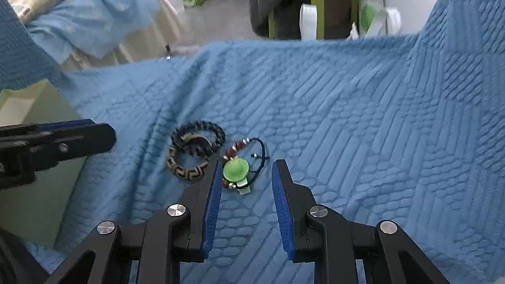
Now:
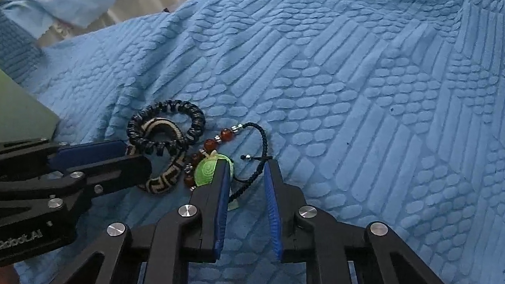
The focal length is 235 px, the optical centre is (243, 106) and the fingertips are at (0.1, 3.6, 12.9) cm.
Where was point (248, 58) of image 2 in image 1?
[249, 95]
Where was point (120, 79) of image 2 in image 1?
[154, 106]
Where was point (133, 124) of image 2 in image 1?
[174, 136]
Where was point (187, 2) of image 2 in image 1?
[202, 49]
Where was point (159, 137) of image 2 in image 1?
[192, 144]
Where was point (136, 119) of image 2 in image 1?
[175, 133]
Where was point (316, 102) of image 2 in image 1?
[295, 124]
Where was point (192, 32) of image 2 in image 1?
[208, 75]
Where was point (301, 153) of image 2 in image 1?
[285, 154]
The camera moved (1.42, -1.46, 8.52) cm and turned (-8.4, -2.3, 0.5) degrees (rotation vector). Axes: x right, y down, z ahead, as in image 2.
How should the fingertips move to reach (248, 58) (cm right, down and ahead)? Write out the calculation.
Match in image 1: (249, 95)
Lens distortion: too large to triangulate
Estimated depth ≈ 18.2 cm
Right of the camera = (x − centre x) × depth ÷ focal length = (248 − 243) × 18.2 ÷ 235 = 0.4 cm
Down from the camera = (y − centre y) × depth ÷ focal length = (58 − 106) × 18.2 ÷ 235 = -3.7 cm
From the fingertips = (right, down, depth) − fingertips = (0.4, -3.7, 18.2) − (0.1, 3.6, 12.9) = (0.3, -7.3, 5.3) cm
Between the fingers? no
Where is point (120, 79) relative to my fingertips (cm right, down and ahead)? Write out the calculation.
Match in image 1: (154, 106)
Lens distortion: too large to triangulate
Estimated depth ≈ 20.6 cm
Right of the camera ≈ -12.1 cm
Down from the camera ≈ -2.6 cm
From the fingertips = (right, down, depth) − fingertips = (-12.1, -2.6, 20.6) − (0.1, 3.6, 12.9) = (-12.2, -6.2, 7.7) cm
Between the fingers? no
